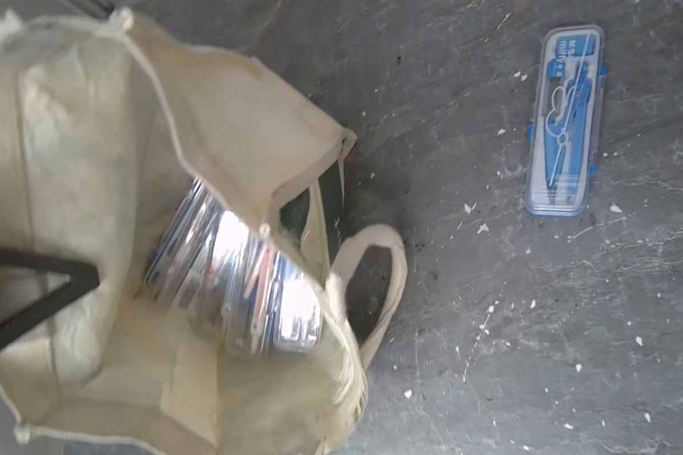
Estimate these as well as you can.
Q1. Relative to the blue case at (570, 72), is steering to the left a move toward or away from it? Return JSON.
A1. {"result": "away from"}

Q2. What sign is the bag at (93, 112)'s horizontal offset from centre if leftward counts as positive, negative or positive? Return JSON.
A2. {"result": "positive"}

Q3. If the blue case at (570, 72) were pushed directly away from the centre of the photo, which way would it move in the image, right or left? Return JSON.
A3. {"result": "right"}

Q4. Would shoving the bag at (93, 112) rightward bring it closer to the middle of the picture? Return JSON.
A4. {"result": "yes"}

